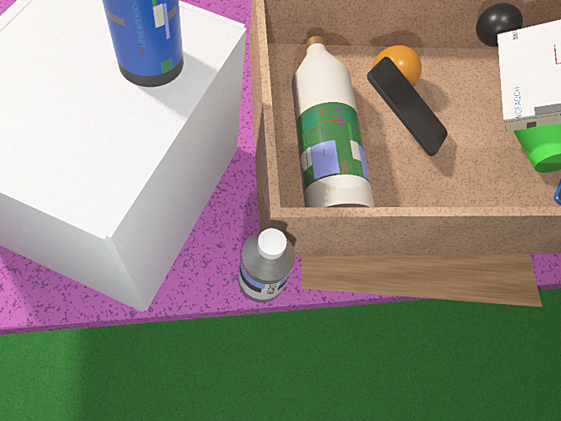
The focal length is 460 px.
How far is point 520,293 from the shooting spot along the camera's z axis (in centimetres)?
63.1

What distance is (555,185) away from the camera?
71.8cm

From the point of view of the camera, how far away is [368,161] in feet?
2.282

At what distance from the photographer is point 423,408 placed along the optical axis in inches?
56.63

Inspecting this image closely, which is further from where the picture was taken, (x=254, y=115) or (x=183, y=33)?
(x=254, y=115)

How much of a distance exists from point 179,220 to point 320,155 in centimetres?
19.6

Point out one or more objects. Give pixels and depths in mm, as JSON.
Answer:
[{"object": "bottle", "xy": [329, 133], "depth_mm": 602}, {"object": "box", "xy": [533, 76], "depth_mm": 645}]

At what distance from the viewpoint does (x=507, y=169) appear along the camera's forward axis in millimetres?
721

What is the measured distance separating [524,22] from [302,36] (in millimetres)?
371

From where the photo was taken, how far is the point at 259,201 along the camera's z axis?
2.041ft

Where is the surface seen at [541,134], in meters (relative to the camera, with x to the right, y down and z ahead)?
(0.373, -0.109, 0.683)

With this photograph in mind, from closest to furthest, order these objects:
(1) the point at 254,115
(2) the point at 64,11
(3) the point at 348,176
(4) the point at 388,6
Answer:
1. (2) the point at 64,11
2. (3) the point at 348,176
3. (1) the point at 254,115
4. (4) the point at 388,6

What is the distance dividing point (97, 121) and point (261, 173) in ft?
0.765

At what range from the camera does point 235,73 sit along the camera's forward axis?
51.0cm

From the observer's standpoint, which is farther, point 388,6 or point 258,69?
point 388,6

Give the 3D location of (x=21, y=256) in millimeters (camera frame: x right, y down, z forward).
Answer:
(-330, 58, 563)

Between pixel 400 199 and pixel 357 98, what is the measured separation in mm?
189

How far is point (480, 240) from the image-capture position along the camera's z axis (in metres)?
0.605
